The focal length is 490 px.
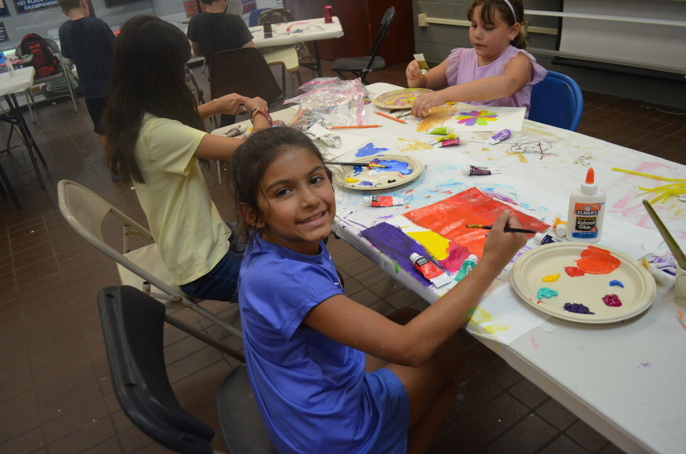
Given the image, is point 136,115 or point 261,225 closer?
point 261,225

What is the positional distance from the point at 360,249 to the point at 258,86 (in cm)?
260

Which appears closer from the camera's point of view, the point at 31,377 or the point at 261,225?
the point at 261,225

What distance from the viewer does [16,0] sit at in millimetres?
7023

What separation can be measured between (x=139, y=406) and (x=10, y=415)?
180 cm

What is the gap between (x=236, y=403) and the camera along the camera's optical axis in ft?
4.09

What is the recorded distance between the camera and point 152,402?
82 centimetres

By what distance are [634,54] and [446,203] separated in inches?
145

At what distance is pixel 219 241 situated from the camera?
178 cm

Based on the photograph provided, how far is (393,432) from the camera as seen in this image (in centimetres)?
112

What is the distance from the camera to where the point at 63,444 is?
6.37 feet

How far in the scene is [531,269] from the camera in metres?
1.11

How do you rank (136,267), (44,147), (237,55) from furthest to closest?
1. (44,147)
2. (237,55)
3. (136,267)

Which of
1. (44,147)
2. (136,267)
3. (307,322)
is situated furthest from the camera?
(44,147)

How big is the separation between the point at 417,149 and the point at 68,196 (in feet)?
4.01

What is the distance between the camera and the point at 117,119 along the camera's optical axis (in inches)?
63.4

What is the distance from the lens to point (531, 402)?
1.82 m

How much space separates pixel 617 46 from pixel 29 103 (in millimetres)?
7032

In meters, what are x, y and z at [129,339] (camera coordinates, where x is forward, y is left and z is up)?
(0.96, 0.42, -0.22)

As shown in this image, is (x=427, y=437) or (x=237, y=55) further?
(x=237, y=55)

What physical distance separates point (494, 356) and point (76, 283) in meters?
2.46

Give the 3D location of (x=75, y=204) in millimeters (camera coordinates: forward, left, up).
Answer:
(1647, 900, 76)

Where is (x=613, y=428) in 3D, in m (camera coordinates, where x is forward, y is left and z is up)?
(0.78, -0.43, -0.32)
